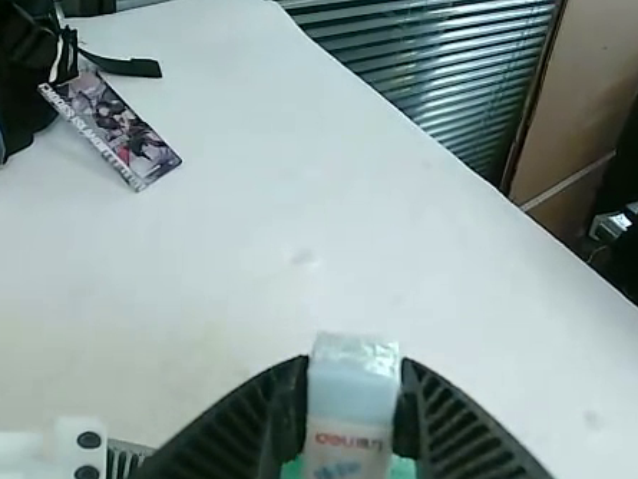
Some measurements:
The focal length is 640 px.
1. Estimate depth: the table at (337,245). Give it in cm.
51
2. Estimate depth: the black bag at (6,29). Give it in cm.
47
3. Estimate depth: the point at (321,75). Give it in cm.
69
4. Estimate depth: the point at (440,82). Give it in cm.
119
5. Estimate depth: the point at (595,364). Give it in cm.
46
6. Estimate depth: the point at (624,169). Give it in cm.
168
